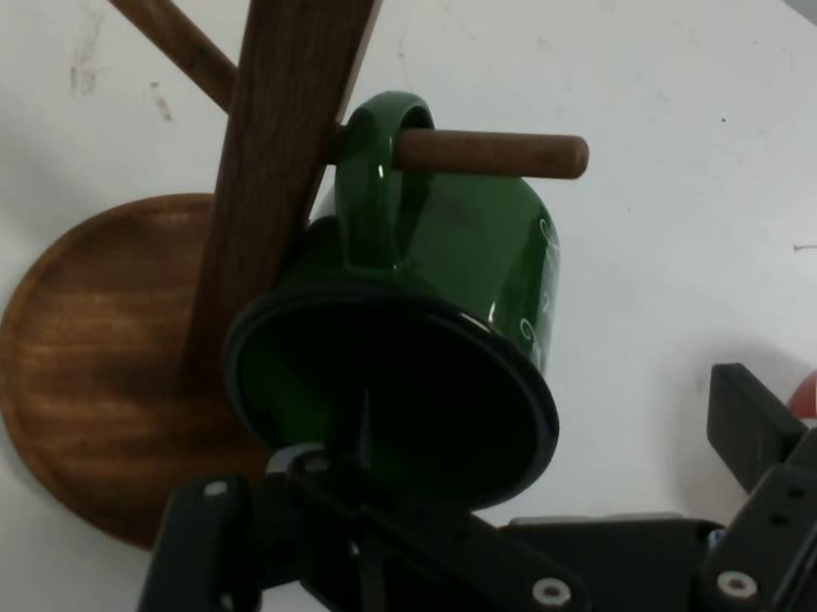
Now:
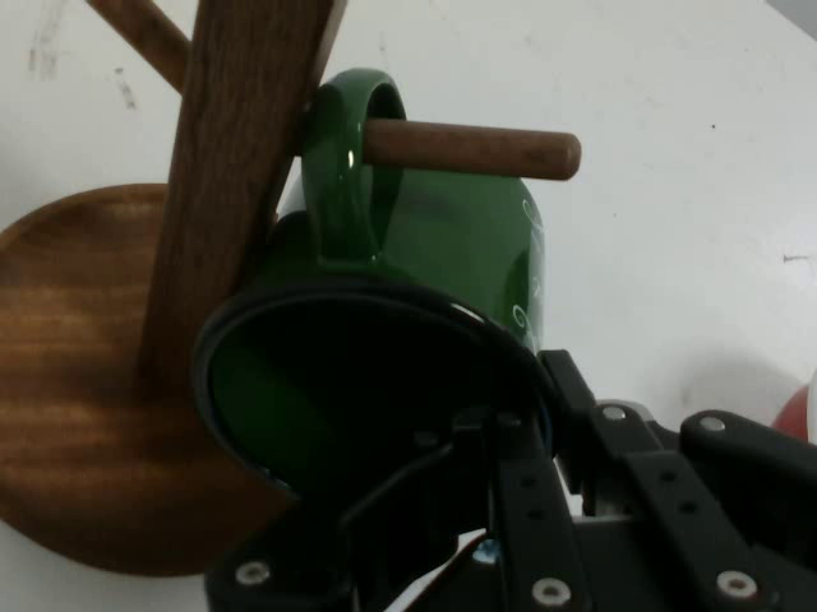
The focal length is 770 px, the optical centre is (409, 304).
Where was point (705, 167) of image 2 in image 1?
[714, 163]
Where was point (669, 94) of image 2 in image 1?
[678, 93]
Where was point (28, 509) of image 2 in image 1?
[88, 496]
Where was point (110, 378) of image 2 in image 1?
[158, 375]
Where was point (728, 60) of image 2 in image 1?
[735, 57]
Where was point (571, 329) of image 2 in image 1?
[587, 322]
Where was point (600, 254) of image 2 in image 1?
[614, 249]
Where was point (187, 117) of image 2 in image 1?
[233, 134]
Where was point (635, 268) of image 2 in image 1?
[647, 262]
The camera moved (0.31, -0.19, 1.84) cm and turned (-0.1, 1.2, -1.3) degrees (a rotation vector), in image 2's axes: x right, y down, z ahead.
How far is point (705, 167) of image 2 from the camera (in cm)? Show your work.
In image 1: (714, 163)
Lens distortion: small
With the camera's turn undone = (714, 163) rotated by (0.1, -1.2, 1.3) degrees = (699, 169)
Shift in x = 699 - 705 = -6 px, too small to triangulate
Depth ~ 47.4 cm
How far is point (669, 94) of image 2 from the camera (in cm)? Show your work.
In image 1: (678, 93)
Lens distortion: small
With the camera's turn undone = (678, 93) rotated by (0.1, -1.2, 1.3) degrees = (665, 99)
Shift in y = 99 - 94 = 5 px, too small to triangulate
Depth ~ 49.9 cm
